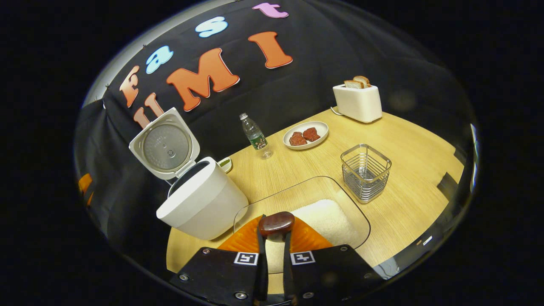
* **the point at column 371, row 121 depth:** 0.425m
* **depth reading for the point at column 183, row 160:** 0.444m
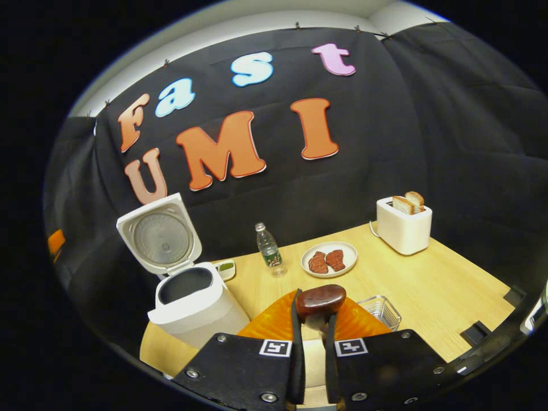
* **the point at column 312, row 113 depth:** 0.672m
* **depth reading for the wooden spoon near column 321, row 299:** 0.091m
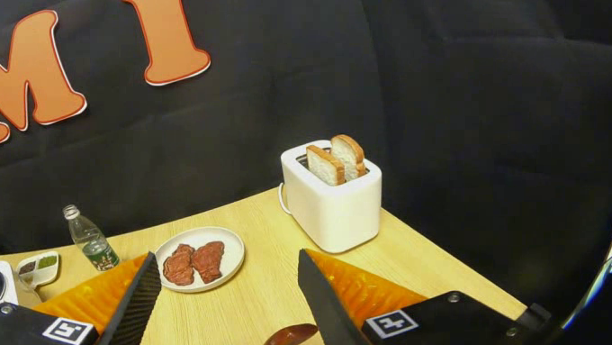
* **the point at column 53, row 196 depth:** 0.553m
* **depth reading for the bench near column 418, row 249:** 0.491m
